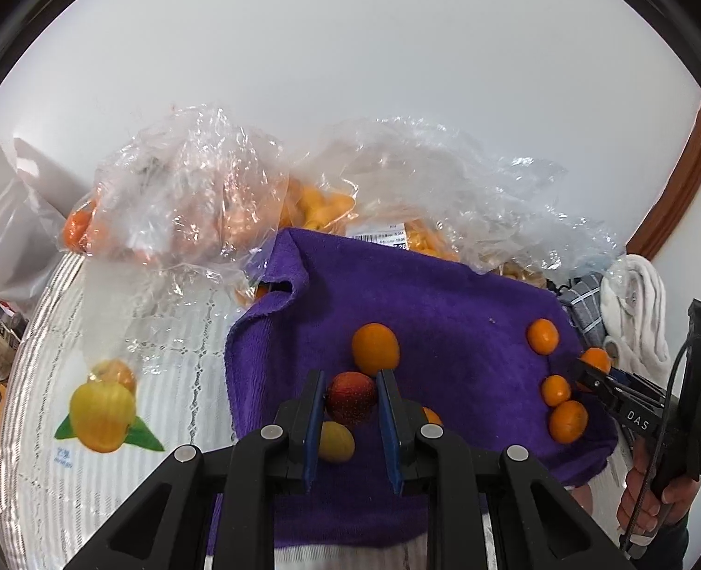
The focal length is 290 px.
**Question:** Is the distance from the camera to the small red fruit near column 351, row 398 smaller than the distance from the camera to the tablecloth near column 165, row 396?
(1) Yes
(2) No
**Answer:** 1

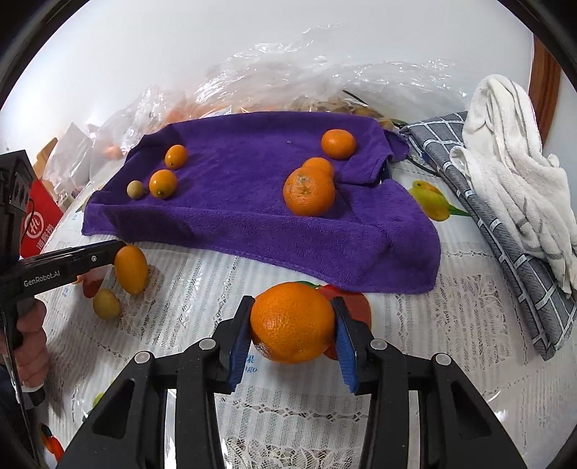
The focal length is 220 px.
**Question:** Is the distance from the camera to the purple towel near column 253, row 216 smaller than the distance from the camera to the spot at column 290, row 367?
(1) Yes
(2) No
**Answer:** 2

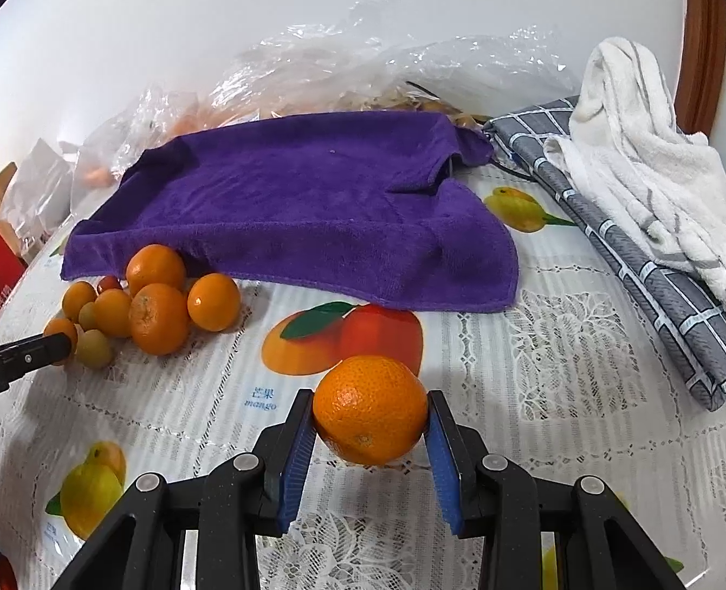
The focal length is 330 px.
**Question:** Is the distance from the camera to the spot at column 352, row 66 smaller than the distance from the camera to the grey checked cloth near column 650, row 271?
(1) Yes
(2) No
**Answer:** 2

